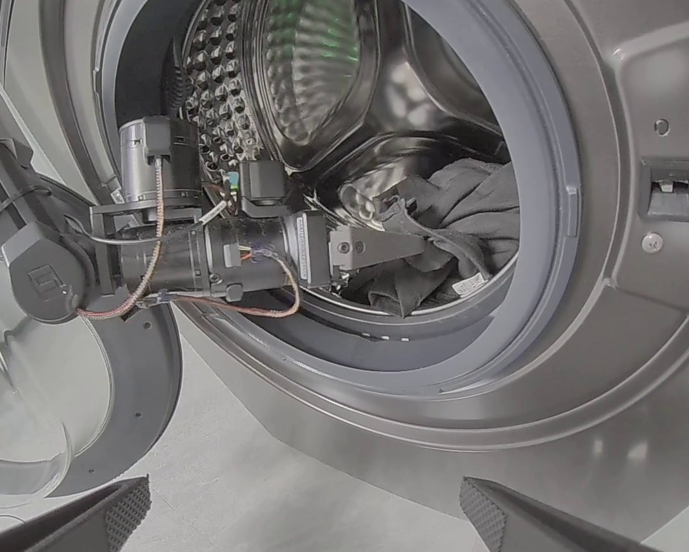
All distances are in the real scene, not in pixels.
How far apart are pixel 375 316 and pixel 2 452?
1.701ft

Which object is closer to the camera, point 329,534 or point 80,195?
point 80,195

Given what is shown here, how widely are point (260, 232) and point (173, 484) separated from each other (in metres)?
0.706

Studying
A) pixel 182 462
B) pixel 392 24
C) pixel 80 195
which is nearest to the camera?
pixel 80 195

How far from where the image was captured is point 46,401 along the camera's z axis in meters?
0.284

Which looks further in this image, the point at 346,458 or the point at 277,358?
the point at 346,458

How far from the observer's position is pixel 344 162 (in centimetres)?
49.3

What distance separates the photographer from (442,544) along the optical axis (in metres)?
0.379

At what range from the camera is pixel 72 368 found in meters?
0.290

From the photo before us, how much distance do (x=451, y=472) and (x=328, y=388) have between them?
0.155 meters

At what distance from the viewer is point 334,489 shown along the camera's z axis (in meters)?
0.504

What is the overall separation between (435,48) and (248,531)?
2.502 ft

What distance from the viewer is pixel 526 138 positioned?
0.349ft

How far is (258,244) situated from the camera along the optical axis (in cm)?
22.0

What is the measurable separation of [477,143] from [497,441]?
317mm

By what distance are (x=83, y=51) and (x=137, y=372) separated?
0.320 metres

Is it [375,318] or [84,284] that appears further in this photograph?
[375,318]

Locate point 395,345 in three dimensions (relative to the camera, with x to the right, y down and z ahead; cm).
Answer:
(4.6, 6.1, 29.5)

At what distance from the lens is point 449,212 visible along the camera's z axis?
0.313 metres

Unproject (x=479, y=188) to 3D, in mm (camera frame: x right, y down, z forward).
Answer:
(123, -80, 298)

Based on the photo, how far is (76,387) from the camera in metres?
0.297

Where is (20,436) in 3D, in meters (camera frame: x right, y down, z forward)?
(-0.411, 0.198, 0.276)

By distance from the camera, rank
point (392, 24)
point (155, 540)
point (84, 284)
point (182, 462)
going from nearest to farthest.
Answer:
point (84, 284)
point (392, 24)
point (155, 540)
point (182, 462)
